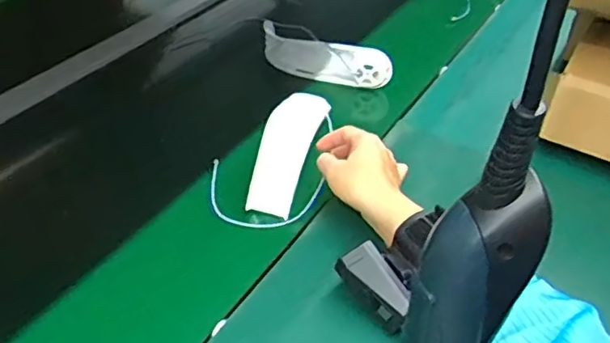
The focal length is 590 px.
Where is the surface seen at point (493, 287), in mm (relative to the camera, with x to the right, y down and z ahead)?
(69, 42, 217)

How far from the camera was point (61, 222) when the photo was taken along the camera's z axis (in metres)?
1.143

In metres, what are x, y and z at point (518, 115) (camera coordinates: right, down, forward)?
(0.064, -0.017, 0.178)

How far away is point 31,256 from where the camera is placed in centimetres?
115.6

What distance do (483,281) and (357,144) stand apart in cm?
32.9

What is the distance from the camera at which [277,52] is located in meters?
0.782

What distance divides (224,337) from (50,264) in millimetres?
814

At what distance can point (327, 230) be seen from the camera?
53.1 centimetres

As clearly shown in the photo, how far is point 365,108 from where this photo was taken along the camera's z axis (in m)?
0.753

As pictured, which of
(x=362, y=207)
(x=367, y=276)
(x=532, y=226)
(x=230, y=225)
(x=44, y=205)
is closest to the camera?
(x=532, y=226)

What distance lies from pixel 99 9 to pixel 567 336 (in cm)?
107.2

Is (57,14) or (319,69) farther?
(57,14)

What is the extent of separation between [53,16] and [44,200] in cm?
35.2

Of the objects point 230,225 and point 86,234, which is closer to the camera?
point 230,225

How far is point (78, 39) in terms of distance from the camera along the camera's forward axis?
1.173 metres

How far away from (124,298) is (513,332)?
34.6 cm

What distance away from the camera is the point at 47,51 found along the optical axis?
1150 mm

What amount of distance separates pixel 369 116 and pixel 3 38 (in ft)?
2.450

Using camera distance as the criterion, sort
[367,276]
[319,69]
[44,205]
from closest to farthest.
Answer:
[367,276] → [319,69] → [44,205]

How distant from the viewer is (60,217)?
3.734ft

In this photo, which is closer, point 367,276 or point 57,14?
point 367,276

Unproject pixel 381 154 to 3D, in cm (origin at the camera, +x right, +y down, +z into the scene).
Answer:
(6.9, -1.6, 53.5)

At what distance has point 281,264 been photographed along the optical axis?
0.526 meters
